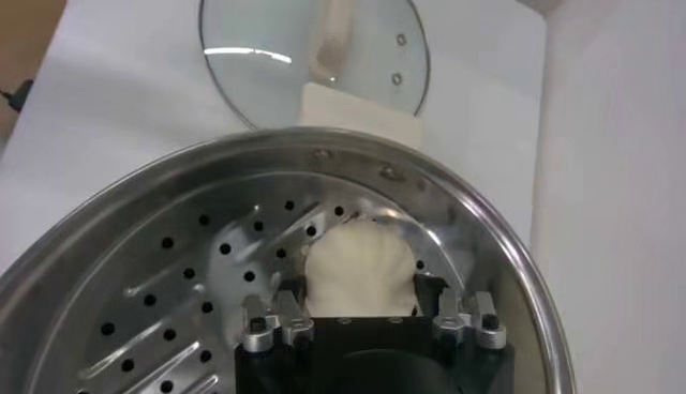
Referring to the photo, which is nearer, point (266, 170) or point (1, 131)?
point (266, 170)

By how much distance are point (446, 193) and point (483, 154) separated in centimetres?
27.8

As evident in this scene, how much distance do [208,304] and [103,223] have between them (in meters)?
0.077

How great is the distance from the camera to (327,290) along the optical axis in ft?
0.704

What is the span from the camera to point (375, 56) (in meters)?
0.455

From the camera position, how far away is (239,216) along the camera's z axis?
0.740 ft

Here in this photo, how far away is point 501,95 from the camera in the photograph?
0.509 meters

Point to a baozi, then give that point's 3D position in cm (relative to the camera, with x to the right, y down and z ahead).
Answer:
(361, 268), at (1.0, 4.0, 21.8)

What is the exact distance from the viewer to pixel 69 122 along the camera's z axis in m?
0.338

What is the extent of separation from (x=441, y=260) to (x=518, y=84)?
38.7cm

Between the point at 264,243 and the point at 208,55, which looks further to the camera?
the point at 208,55

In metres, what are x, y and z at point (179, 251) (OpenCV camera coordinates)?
(-0.109, 0.031, 0.232)

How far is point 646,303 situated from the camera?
1.204 feet

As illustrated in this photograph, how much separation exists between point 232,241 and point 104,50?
284 millimetres

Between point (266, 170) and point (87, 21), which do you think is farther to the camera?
point (87, 21)

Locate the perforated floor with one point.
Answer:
[204,284]

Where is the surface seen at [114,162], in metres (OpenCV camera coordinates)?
(-0.228, -0.041, 0.345)

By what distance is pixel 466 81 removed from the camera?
493 millimetres

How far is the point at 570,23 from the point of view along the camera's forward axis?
0.538 metres
